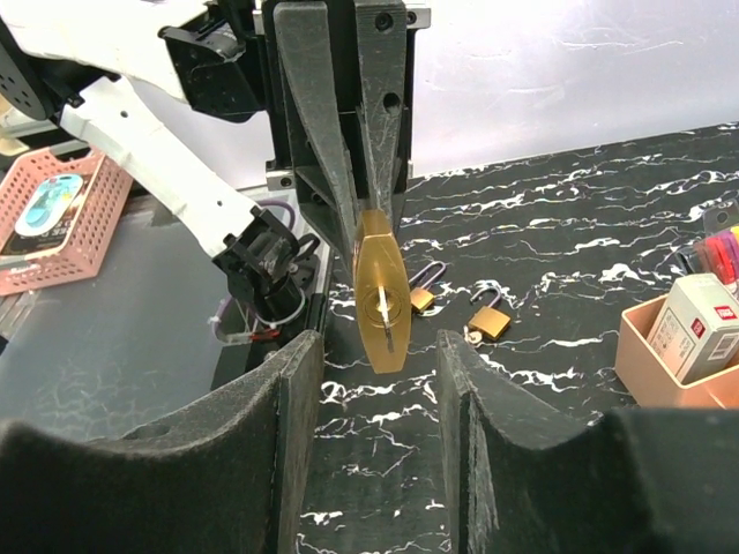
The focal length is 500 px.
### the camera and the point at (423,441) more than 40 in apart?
no

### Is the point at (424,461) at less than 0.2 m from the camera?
no

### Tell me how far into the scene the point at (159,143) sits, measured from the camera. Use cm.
51.8

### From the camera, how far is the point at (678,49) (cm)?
66.9

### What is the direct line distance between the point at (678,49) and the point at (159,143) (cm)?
68.5

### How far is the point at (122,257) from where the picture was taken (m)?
0.857

